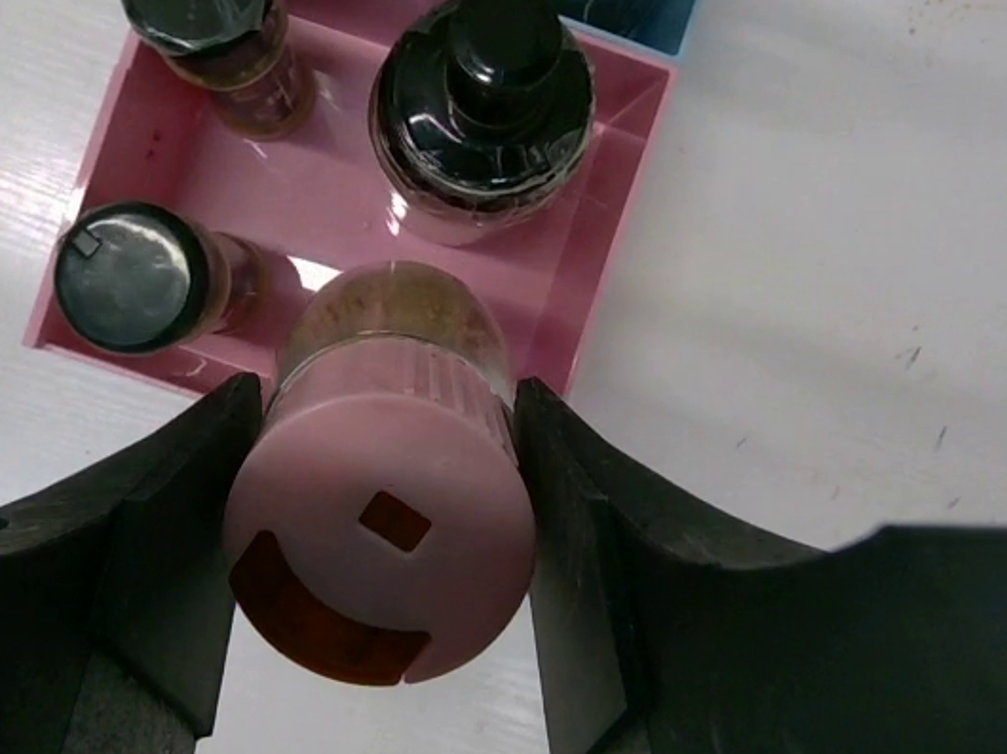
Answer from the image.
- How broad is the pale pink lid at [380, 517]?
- 0.043 m
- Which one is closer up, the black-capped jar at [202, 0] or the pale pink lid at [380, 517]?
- The pale pink lid
